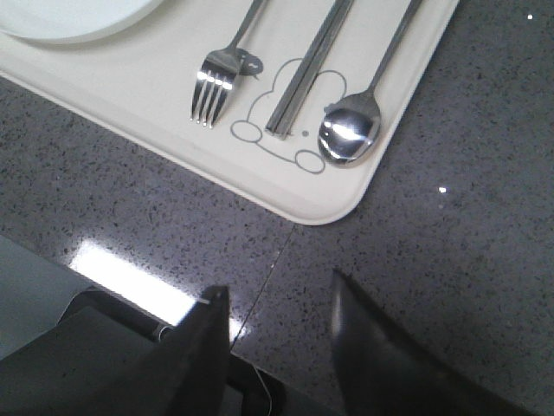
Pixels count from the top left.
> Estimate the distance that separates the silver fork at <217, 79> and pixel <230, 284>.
Best guess: 14 cm.
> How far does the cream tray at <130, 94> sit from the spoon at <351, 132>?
I get 15 cm.
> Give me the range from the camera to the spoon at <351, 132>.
I'd estimate 27 cm.
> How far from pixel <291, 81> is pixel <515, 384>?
Close to 23 cm.
